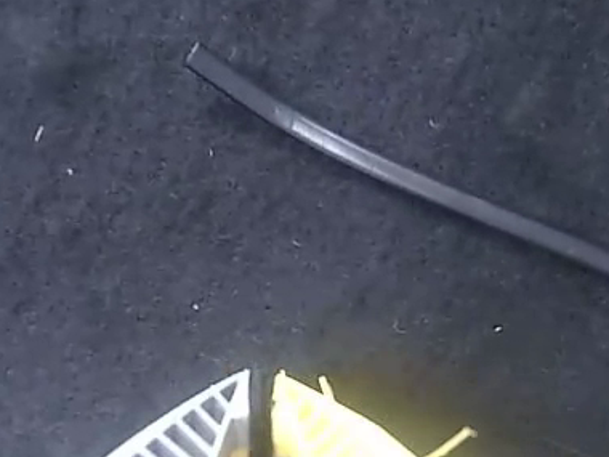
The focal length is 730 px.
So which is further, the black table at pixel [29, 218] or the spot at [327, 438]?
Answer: the black table at pixel [29, 218]
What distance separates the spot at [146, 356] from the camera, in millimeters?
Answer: 133 mm
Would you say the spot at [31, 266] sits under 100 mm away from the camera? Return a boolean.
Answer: false
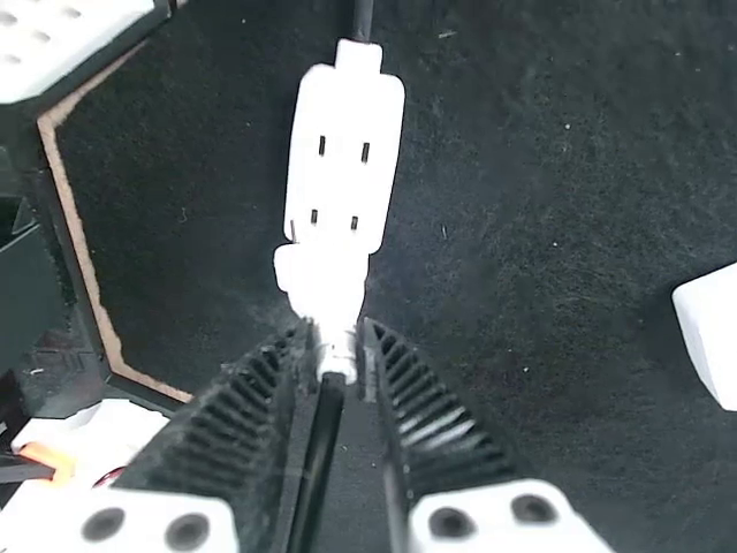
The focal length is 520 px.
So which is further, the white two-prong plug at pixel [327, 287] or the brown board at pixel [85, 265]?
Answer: the brown board
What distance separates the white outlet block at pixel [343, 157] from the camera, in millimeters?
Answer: 136 mm
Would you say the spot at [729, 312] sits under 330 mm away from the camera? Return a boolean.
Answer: true
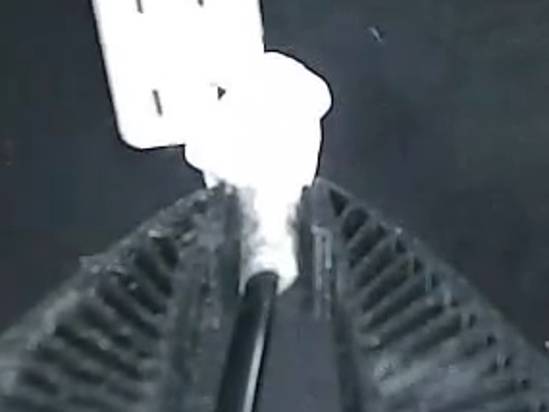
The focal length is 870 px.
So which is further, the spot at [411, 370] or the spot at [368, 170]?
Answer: the spot at [368, 170]
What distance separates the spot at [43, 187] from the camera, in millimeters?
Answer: 197 mm
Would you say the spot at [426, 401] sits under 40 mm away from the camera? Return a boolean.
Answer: false
